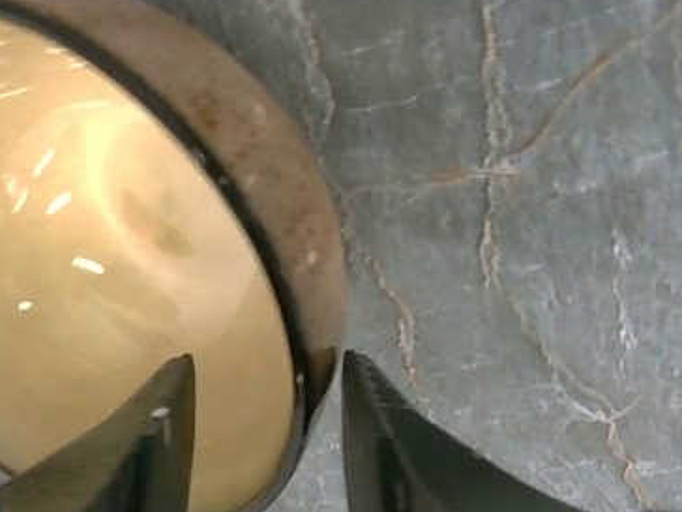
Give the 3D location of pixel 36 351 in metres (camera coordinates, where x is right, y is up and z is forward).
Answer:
(-0.083, -0.026, 0.194)

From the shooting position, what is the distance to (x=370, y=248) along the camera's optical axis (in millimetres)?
190

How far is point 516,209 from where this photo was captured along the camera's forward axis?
170mm

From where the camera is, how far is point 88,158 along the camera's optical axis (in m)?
0.186

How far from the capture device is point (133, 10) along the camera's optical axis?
131 millimetres

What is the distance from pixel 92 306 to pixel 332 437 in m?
0.084

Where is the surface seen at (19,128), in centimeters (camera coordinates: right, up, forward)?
(-7.9, 3.2, 17.6)

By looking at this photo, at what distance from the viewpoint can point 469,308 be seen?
187mm

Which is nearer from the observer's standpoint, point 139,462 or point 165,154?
point 139,462

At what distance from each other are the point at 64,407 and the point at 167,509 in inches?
3.93

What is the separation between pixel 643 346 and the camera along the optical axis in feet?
0.570

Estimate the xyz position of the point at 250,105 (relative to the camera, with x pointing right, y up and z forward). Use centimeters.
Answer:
(-1.6, 2.6, 12.9)

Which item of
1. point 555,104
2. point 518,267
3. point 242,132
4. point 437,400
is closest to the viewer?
point 242,132

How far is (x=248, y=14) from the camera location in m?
0.171

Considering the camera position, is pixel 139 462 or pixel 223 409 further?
pixel 223 409

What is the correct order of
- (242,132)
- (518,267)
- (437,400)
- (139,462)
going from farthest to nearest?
(437,400) → (518,267) → (242,132) → (139,462)

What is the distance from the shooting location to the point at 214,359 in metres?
0.186

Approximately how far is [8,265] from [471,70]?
0.420 ft

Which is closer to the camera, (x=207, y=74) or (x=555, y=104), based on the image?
(x=207, y=74)

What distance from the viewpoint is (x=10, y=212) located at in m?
0.187

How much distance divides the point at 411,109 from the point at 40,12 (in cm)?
8.3

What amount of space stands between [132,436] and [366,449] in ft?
0.108
